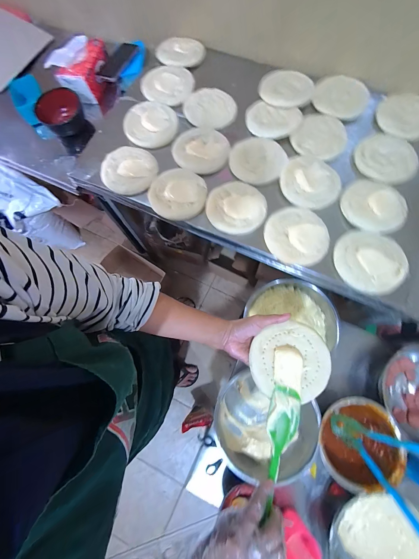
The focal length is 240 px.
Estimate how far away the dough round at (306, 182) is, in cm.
57.9
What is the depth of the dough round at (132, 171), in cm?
62.1
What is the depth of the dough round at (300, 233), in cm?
55.5
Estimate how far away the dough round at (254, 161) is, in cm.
62.8
